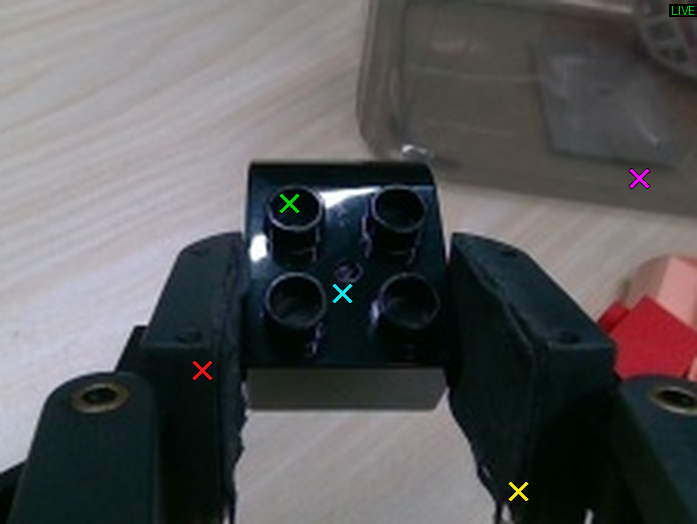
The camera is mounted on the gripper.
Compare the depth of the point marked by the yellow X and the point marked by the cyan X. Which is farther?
The point marked by the cyan X.
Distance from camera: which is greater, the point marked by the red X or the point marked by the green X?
The point marked by the green X.
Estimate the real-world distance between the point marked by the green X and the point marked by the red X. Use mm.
43 mm.
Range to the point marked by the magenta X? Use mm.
257 mm.
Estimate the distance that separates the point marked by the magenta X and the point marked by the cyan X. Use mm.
192 mm.
